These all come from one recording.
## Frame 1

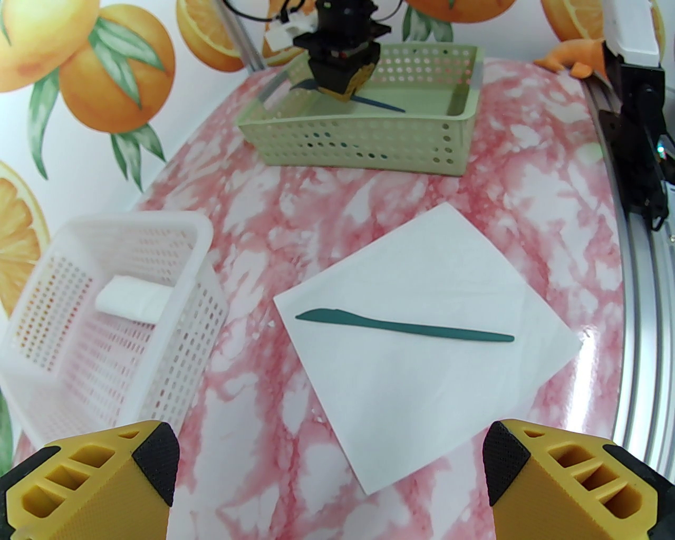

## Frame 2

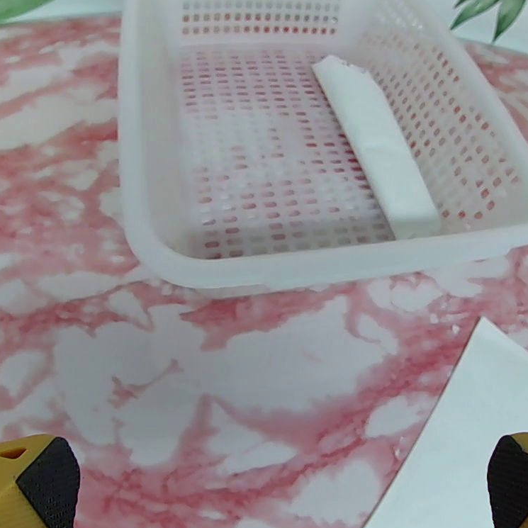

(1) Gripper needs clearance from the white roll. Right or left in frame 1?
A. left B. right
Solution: B
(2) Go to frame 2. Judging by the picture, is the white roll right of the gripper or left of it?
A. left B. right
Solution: B
